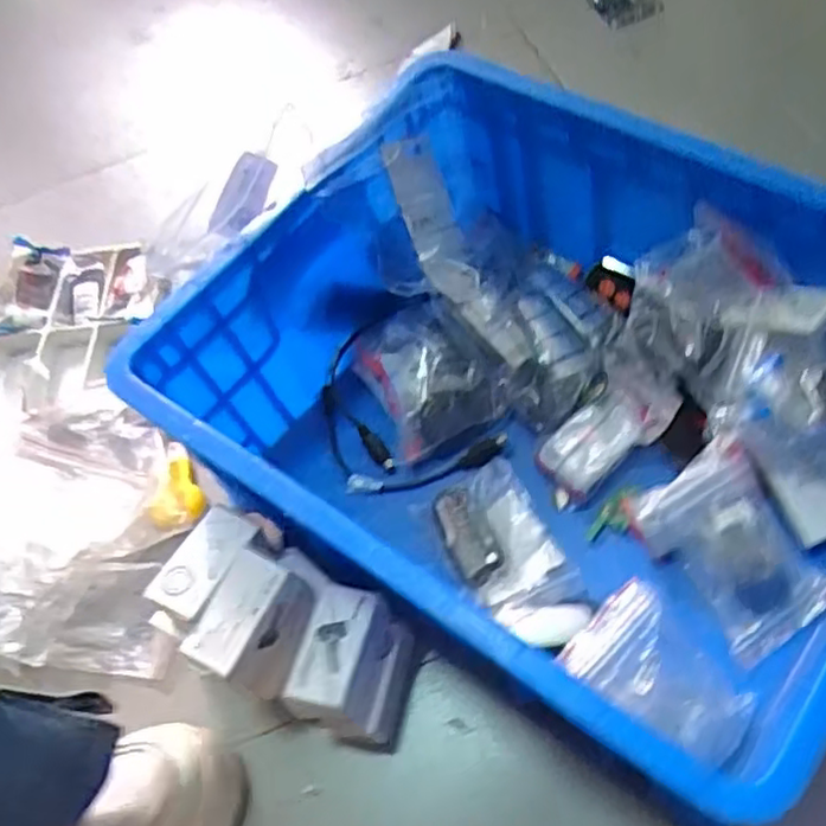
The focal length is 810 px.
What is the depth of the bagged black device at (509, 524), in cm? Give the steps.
Opposite edges: (491, 460), (580, 601)
Actual size ~ 11.3 cm
Apparent size = sqrt((580 - 491)**2 + (601 - 460)**2) = 167 px
Depth = focal length * actual size / apparent size = 810 * 11.3 / 167 = 54.8 cm
